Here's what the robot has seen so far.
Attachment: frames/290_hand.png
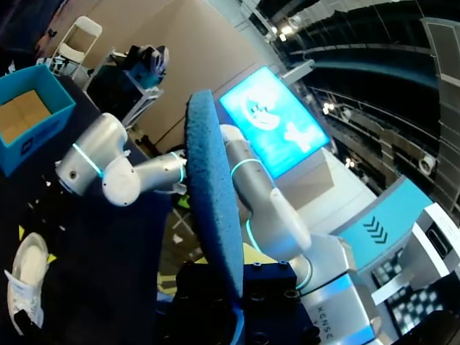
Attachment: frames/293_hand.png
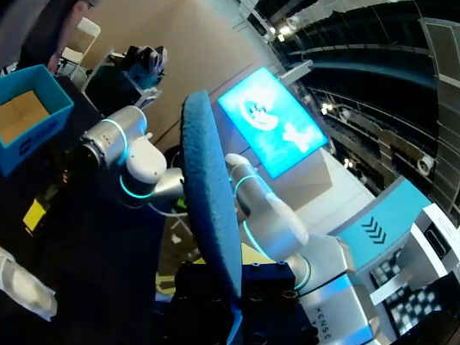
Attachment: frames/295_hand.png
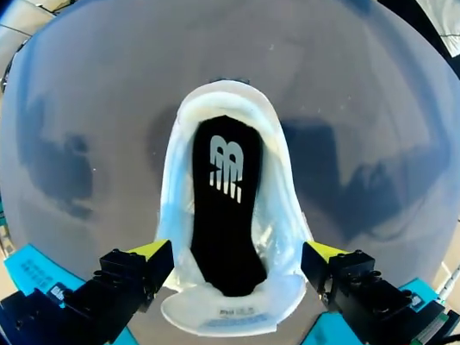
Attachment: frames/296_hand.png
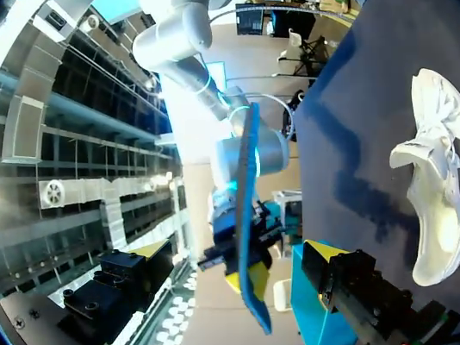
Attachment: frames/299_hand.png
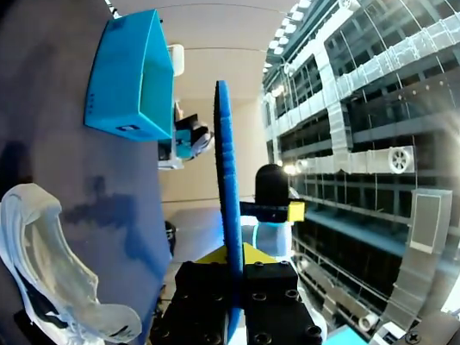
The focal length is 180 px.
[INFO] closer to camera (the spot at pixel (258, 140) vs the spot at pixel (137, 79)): the spot at pixel (137, 79)
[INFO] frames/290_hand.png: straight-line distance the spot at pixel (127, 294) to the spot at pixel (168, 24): 256 cm
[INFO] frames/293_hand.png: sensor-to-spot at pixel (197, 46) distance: 178 cm
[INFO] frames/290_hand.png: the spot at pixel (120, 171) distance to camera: 35 cm
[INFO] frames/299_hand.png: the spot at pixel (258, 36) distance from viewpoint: 178 cm
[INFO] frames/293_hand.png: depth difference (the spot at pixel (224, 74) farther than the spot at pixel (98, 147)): 169 cm
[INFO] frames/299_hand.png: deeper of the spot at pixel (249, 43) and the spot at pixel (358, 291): the spot at pixel (358, 291)
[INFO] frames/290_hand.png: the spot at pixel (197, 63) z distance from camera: 188 cm
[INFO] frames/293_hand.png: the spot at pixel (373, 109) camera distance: 391 cm
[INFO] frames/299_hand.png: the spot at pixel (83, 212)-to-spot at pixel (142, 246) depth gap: 31 cm
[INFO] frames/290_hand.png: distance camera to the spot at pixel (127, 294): 42 cm
